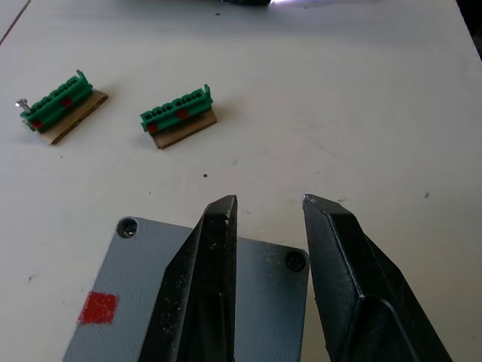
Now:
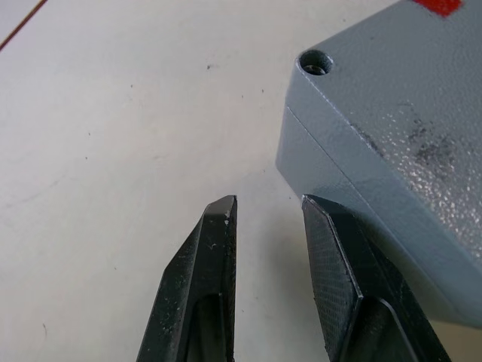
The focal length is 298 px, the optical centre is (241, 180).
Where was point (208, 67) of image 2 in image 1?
[30, 279]
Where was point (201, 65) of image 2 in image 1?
[22, 278]
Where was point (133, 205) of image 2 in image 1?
out of view
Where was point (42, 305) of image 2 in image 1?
out of view
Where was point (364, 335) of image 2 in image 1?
on the gripper
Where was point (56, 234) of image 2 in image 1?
out of view
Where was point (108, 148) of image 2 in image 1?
out of view
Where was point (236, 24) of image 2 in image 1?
[55, 223]
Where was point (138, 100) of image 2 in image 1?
out of view
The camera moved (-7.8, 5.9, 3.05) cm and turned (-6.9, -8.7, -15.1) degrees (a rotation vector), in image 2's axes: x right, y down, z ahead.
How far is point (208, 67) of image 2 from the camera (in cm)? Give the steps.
In image 1: (30, 279)
Lens distortion: small
With the camera's turn undone = (30, 279) rotated by (6.9, 8.7, 15.1) degrees = (83, 188)
Shift in x = 83 - 208 = -125 px
Pixels from centre = 83 - 241 = -158 px
Depth = (focal length * move right - pixels from centre * move ahead) / shift = (298 * (-7.8) - (-158) * 3.05) / (-125) = (-2324.4 - (-481.9)) / (-125) = -1842.5 / (-125) = 14.7 cm
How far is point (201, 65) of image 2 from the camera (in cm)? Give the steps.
In image 1: (22, 278)
Lens distortion: small
With the camera's turn undone = (22, 278) rotated by (6.9, 8.7, 15.1) degrees = (77, 185)
Shift in x = 77 - 201 = -124 px
Pixels from centre = 77 - 241 = -164 px
Depth = (focal length * move right - pixels from centre * move ahead) / shift = (298 * (-7.8) - (-164) * 3.05) / (-124) = (-2324.4 - (-500.2)) / (-124) = -1824.2 / (-124) = 14.7 cm
